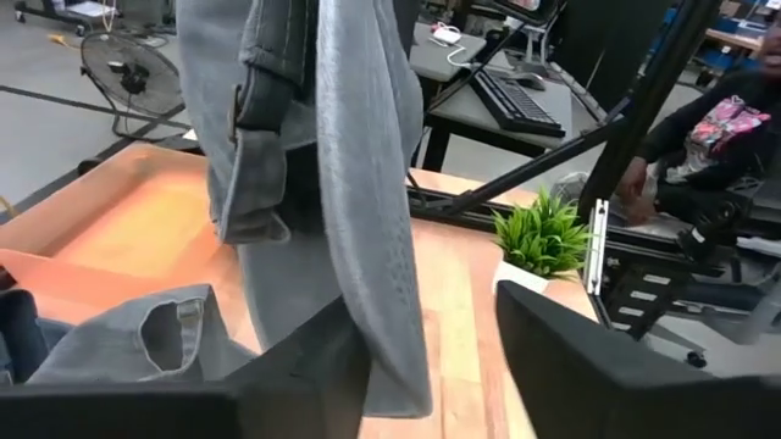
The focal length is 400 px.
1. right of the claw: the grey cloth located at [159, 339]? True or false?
False
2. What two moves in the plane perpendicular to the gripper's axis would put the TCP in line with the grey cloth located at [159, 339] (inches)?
left by 8.6 / down by 6.3
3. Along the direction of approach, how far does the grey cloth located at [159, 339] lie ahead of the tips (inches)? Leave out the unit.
7.7
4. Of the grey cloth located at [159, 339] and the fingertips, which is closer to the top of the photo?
The fingertips
